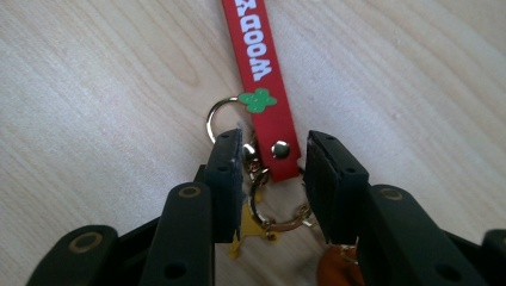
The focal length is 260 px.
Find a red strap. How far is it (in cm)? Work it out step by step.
Pixel: (260, 62)
Endpoints: (247, 91), (281, 82)
Span in pixels = sqrt((281 - 247)^2 + (91 - 82)^2) = 35 px
Actual span: about 1.5 cm
Depth = focal length * actual span / span in pixels = 260 * 1.5 / 35 = 11.1 cm
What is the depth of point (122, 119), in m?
0.11
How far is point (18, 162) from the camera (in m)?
0.10
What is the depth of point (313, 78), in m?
0.12
